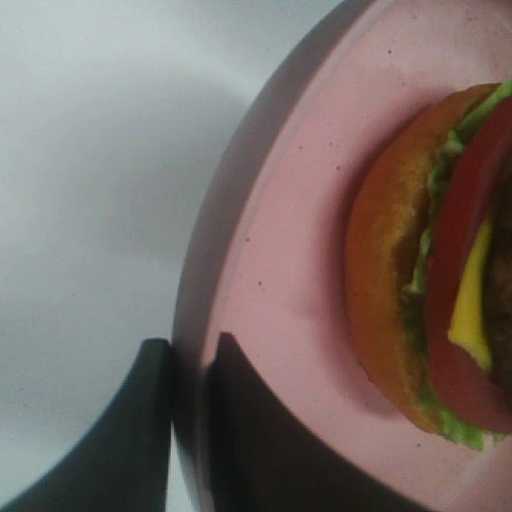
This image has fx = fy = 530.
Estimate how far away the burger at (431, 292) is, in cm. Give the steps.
Real size ≈ 8.3 cm
Endpoints: (431, 106), (431, 432)
Size in the image = 432 − 106 = 326 px
Distance = focal length × real size ÷ size in the image = 530 × 8.3 ÷ 326 = 13.5 cm
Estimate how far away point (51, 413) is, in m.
0.295
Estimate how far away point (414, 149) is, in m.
0.133
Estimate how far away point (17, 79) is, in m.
0.222
